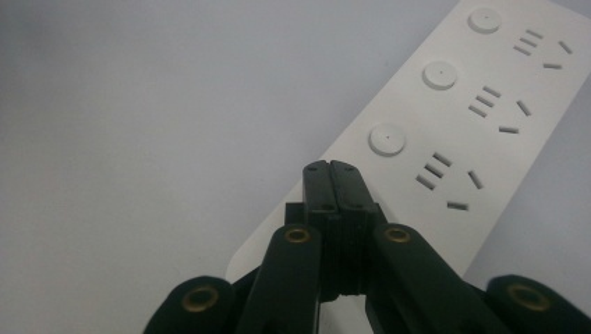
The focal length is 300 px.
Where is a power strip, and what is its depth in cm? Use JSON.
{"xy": [442, 142], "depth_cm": 12.6}
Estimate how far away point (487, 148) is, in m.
0.124
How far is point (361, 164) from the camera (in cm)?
12.4
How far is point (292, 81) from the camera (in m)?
0.182
